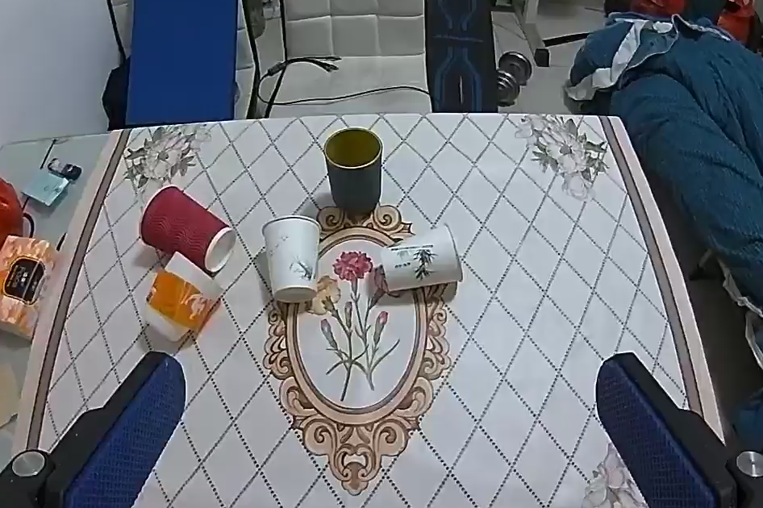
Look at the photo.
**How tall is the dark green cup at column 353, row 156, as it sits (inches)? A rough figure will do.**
4 inches

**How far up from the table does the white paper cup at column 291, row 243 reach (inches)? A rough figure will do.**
3 inches

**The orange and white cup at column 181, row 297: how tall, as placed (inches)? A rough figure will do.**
3 inches

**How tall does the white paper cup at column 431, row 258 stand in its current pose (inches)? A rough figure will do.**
3 inches

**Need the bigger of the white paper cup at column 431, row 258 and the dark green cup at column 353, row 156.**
the dark green cup

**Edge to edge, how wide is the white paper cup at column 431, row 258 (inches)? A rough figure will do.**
2 inches

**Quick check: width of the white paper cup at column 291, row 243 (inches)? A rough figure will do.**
2 inches

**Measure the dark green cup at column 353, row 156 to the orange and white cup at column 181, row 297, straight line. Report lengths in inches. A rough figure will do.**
11 inches

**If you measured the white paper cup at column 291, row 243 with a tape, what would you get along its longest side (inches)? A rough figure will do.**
4 inches

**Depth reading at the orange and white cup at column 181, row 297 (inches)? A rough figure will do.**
21 inches

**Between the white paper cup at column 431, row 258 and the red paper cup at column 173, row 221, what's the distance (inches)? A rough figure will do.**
13 inches

